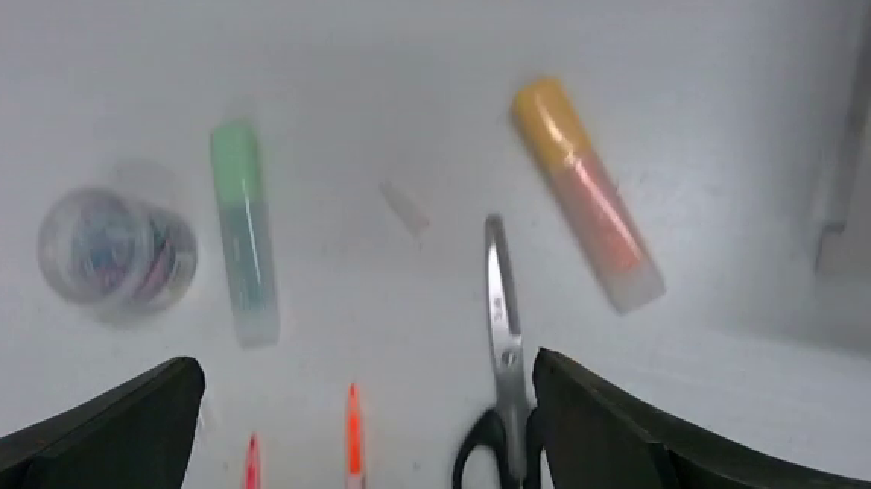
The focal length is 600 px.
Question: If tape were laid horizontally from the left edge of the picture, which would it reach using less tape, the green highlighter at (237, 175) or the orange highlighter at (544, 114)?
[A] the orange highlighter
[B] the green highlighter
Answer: B

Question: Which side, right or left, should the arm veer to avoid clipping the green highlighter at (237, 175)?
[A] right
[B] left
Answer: A

